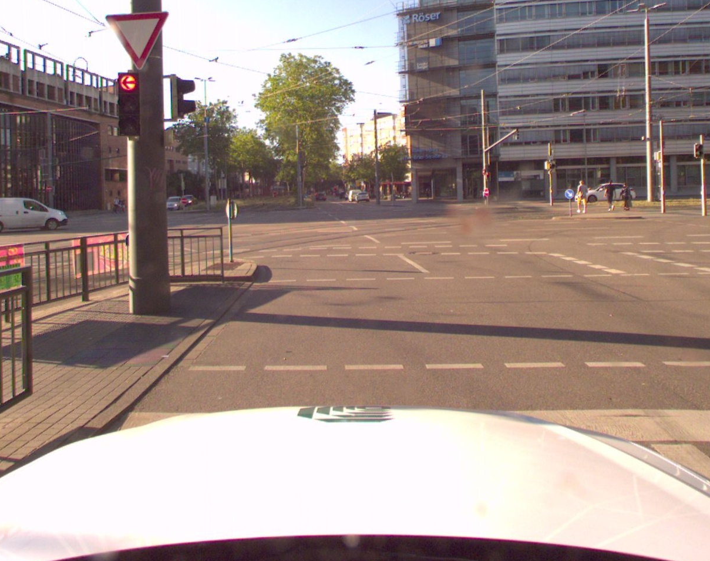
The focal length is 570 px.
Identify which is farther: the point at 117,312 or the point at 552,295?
the point at 552,295

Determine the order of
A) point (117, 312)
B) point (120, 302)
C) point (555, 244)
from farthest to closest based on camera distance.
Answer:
point (555, 244) > point (120, 302) > point (117, 312)

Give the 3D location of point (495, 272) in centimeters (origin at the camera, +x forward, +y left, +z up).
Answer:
(1097, -264, 20)

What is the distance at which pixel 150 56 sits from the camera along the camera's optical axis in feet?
23.0

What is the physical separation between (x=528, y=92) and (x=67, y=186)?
50082 mm

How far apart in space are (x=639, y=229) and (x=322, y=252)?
11.7 meters

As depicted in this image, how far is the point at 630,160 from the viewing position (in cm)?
5908

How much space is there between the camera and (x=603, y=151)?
5786 centimetres

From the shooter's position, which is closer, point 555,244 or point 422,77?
point 555,244

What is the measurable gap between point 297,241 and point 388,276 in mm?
8717

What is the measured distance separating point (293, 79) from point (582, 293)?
220ft

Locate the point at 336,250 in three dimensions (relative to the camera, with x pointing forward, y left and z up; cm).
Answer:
(1529, 50, 82)

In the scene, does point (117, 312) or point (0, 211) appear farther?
point (0, 211)

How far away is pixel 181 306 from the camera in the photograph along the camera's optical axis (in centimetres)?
795

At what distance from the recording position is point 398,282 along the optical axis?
9772 millimetres

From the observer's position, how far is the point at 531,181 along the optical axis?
61227mm

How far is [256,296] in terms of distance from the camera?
28.7ft

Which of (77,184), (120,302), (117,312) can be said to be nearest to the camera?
(117,312)

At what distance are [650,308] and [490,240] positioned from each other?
978 cm

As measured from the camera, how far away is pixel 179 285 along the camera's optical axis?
993 centimetres

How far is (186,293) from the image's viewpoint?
8.96m

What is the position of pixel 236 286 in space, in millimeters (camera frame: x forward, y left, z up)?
(9562, 1985, -84)

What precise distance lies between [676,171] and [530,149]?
579 inches
